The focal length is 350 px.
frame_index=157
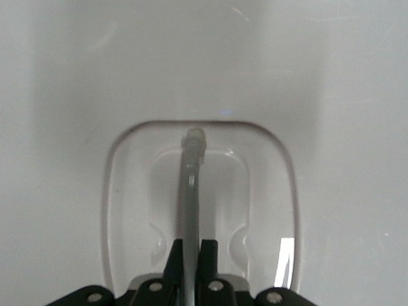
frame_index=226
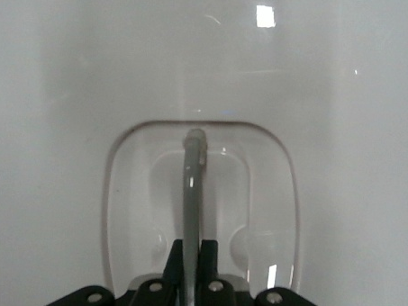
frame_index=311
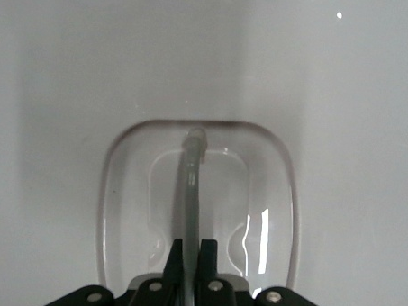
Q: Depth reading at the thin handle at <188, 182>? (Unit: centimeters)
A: 16
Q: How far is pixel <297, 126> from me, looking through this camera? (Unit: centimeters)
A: 16
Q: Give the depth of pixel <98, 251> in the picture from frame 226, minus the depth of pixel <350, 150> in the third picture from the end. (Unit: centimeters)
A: 3
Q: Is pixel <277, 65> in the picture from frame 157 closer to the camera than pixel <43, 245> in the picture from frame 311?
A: yes
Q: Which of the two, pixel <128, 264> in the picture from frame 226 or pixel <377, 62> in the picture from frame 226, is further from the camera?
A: pixel <128, 264> in the picture from frame 226
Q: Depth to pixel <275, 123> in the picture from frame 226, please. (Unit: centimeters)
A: 16
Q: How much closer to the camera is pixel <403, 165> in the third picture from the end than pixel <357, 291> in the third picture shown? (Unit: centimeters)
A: 2
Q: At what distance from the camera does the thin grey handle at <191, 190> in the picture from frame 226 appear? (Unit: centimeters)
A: 16
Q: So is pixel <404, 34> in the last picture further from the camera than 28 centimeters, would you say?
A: no
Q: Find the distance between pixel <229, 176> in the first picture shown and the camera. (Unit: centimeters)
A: 16
